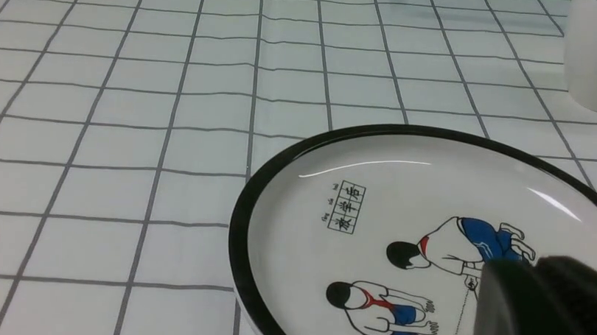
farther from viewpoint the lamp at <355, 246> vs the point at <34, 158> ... lamp not visible
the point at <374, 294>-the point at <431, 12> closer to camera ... the point at <374, 294>
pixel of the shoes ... not in this picture
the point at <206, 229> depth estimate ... 316mm
